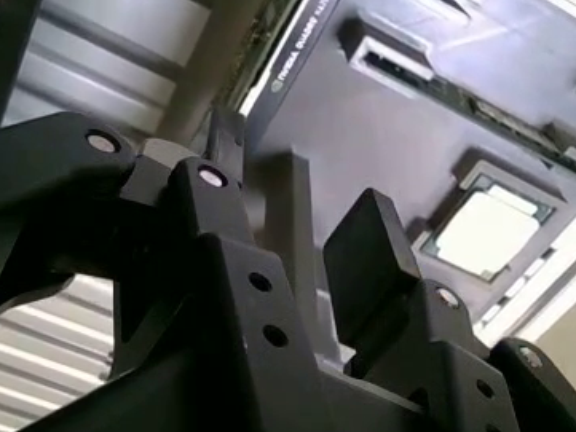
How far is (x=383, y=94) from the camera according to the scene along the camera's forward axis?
29.9cm

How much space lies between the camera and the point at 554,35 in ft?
0.932

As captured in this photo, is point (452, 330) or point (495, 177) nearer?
point (452, 330)

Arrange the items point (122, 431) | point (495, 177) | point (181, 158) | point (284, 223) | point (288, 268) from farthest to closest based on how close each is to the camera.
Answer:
point (495, 177) > point (284, 223) > point (288, 268) > point (181, 158) > point (122, 431)

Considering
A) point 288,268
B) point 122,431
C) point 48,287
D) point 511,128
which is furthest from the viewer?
point 511,128

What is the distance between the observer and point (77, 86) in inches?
11.77

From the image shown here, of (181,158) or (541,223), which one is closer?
(181,158)

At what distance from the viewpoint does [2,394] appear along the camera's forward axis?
42.0 cm

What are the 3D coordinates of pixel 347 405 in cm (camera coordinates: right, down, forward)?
(0.8, 2.5, 8.4)

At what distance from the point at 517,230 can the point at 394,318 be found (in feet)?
0.727

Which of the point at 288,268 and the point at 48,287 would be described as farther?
the point at 288,268

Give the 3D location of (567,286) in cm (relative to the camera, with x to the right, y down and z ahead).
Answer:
(16.4, 4.1, 37.4)

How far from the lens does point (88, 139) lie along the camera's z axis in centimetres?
10.6

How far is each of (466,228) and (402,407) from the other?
0.246m

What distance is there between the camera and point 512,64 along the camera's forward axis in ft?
0.955

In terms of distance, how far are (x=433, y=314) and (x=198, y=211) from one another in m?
0.047

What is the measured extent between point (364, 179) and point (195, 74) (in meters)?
0.100

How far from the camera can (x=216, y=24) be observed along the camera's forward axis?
0.280 metres

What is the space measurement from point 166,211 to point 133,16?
0.661 feet

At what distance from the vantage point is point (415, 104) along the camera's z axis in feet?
0.989

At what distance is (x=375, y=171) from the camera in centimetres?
32.0

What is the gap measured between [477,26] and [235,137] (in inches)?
7.35

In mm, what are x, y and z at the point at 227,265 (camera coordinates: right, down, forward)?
(-8, 7, 86)
